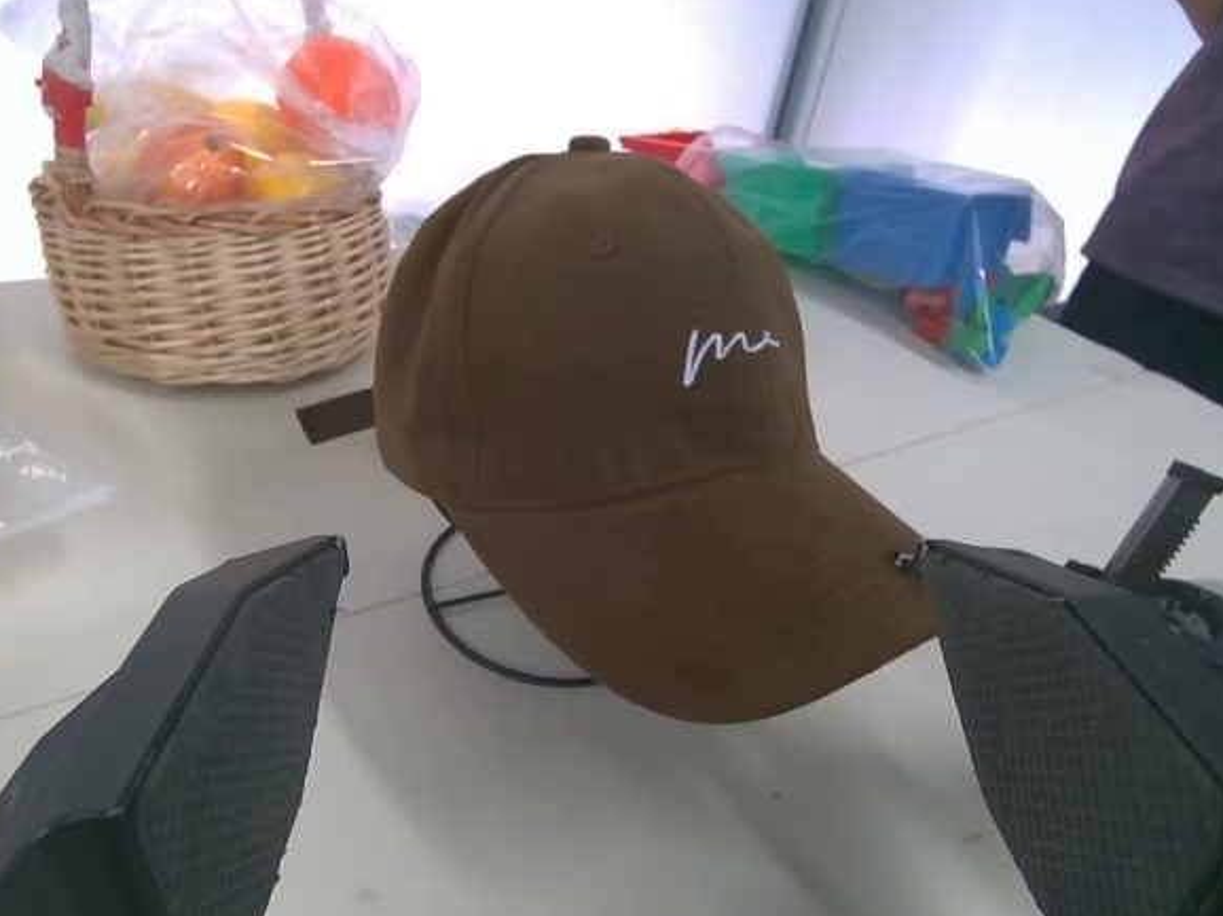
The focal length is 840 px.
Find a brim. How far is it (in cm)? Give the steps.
Pixel: (737, 595)
Edge pixels: (680, 488), (714, 722)
Size in pixels = sqrt((714 - 680)**2 + (722 - 488)**2) = 236 px
Physical size ~ 7.1 cm
Distance from the camera = focal length * physical size / size in pixels = 840 * 7.1 / 236 = 25.3 cm
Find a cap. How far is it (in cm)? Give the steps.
Pixel: (591, 373)
Edge pixels: (459, 529), (802, 363)
Size in pixels = sqrt((802 - 459)**2 + (529 - 363)**2) = 381 px
Physical size ~ 12.6 cm
Distance from the camera = focal length * physical size / size in pixels = 840 * 12.6 / 381 = 27.8 cm
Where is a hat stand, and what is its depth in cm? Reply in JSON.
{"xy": [436, 606], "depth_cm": 36.3}
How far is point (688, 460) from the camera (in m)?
0.256
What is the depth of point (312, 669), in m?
0.092
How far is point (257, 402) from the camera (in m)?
0.477
